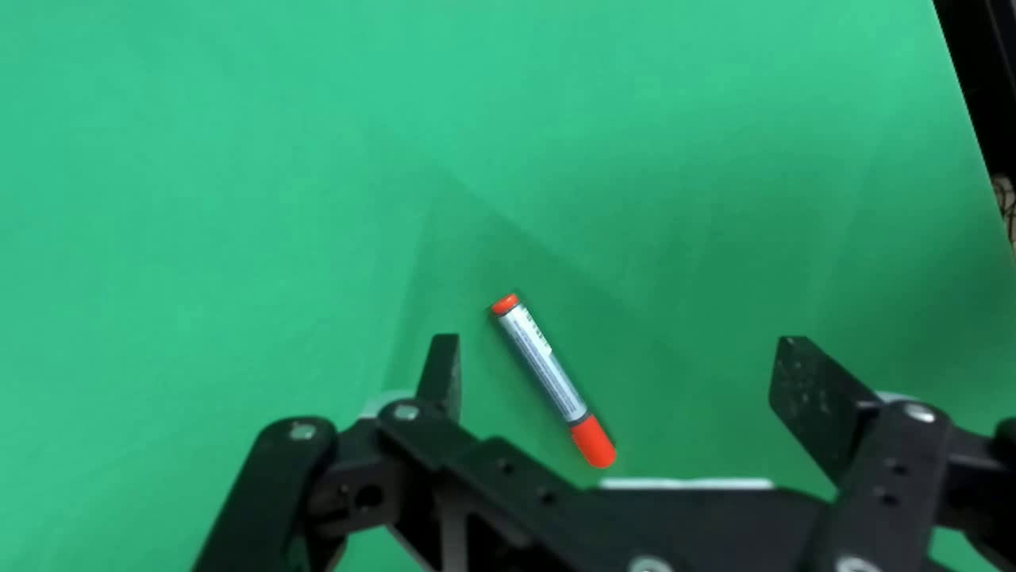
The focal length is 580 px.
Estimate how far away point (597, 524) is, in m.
0.077
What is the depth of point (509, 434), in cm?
37.4
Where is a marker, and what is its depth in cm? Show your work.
Location: (517, 320)
Edge pixels: (502, 297), (607, 465)
Apparent size = √((607 - 502)² + (465 - 297)²) = 198 px
Real size ≈ 12.7 cm
Depth = focal length × real size / apparent size = 580 × 12.7 / 198 = 37.2 cm
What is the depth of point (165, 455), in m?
0.345
